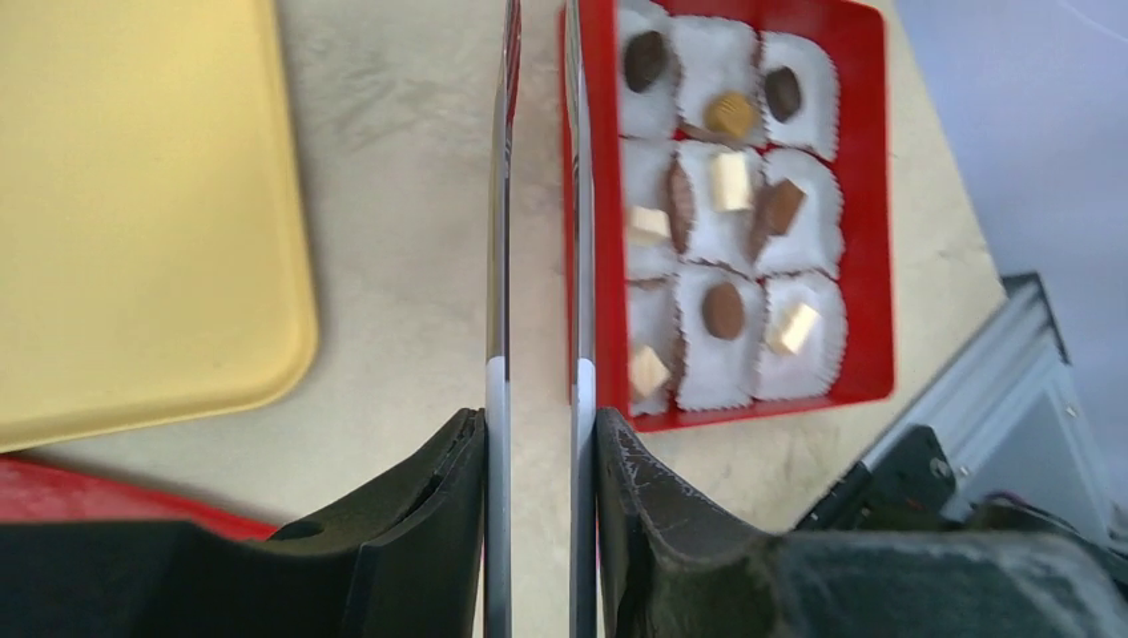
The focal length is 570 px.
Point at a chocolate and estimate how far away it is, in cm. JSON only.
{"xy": [781, 83], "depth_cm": 38.4}
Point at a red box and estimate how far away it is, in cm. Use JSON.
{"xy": [844, 25], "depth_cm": 37.2}
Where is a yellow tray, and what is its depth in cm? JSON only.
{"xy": [158, 324], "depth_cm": 25.1}
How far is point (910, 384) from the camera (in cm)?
46.1
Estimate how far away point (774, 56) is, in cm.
38.4
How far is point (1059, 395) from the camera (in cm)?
53.9
